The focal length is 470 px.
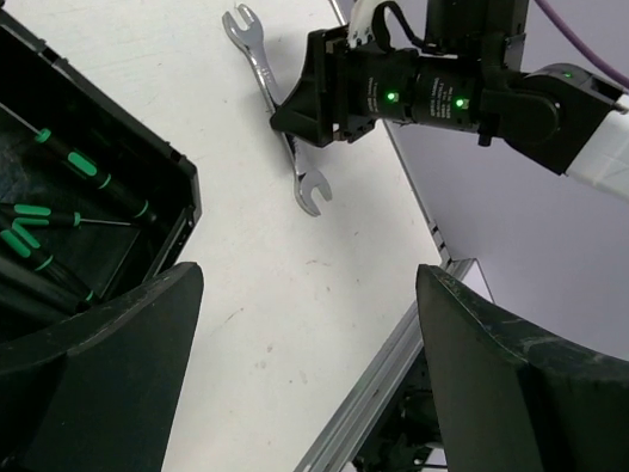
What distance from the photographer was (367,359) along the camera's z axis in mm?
535

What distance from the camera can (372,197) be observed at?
1.931 feet

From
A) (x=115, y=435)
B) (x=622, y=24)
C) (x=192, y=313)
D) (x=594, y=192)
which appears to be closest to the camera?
(x=115, y=435)

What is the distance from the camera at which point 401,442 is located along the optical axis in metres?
0.54

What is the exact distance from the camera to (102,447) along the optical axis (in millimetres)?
88

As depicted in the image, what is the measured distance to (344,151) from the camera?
561mm

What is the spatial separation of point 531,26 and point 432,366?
1.796 ft

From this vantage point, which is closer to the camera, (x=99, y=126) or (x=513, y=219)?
(x=99, y=126)

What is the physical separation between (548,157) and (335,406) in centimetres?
31.8

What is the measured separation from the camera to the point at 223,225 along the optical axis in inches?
16.60

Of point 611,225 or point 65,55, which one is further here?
point 611,225

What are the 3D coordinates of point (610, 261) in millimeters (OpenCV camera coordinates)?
(402, 34, 623)

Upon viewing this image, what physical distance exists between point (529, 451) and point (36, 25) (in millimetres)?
392

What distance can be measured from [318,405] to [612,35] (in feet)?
1.67

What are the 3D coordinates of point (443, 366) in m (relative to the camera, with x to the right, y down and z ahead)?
(0.032, 0.033, 0.118)

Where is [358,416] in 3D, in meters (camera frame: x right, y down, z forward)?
(0.048, 0.193, 0.506)

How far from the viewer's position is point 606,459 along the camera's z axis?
5.4 centimetres

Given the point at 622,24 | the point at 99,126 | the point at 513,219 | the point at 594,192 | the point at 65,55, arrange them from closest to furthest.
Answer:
the point at 99,126 → the point at 65,55 → the point at 622,24 → the point at 594,192 → the point at 513,219

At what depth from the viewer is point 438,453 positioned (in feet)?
1.99

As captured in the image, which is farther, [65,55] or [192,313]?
[65,55]

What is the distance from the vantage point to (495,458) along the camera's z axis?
82 mm

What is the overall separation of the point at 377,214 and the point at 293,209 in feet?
0.48

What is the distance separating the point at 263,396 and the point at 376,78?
293mm
